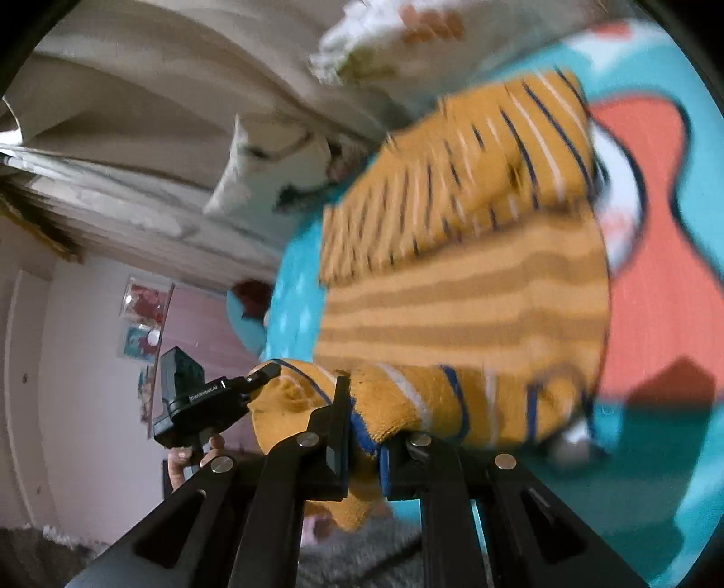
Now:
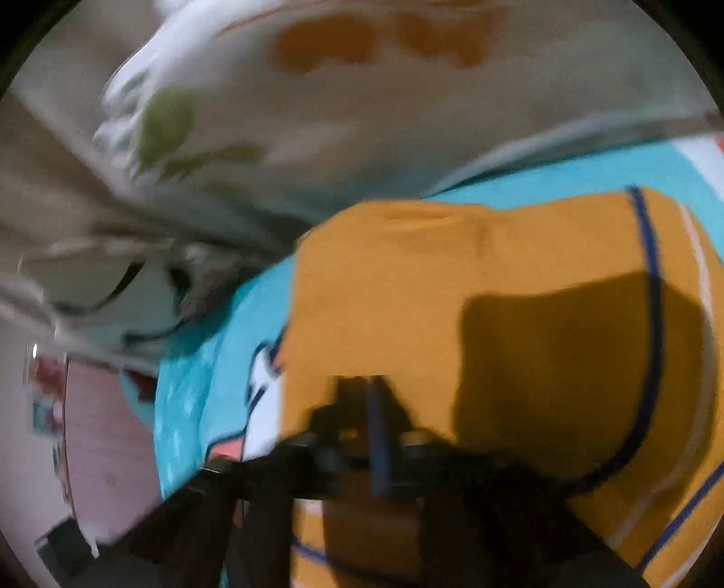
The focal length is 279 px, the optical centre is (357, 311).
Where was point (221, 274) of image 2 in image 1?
[357, 151]
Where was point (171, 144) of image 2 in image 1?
[347, 72]
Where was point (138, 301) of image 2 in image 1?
[303, 161]
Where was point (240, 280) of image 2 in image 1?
[369, 157]
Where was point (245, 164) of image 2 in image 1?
[381, 82]
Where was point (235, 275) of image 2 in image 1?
[366, 153]
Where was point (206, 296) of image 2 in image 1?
[346, 165]
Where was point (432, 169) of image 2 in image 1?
[458, 80]
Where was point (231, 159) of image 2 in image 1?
[374, 80]
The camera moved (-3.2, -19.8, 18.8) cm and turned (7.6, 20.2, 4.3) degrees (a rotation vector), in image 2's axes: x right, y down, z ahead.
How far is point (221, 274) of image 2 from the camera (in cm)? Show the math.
In image 1: (357, 151)
Lens distortion: too large to triangulate
Depth by eye: about 30.0 cm
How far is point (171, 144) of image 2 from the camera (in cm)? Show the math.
In image 1: (347, 72)
Lens distortion: too large to triangulate
Depth by eye: about 11.8 cm
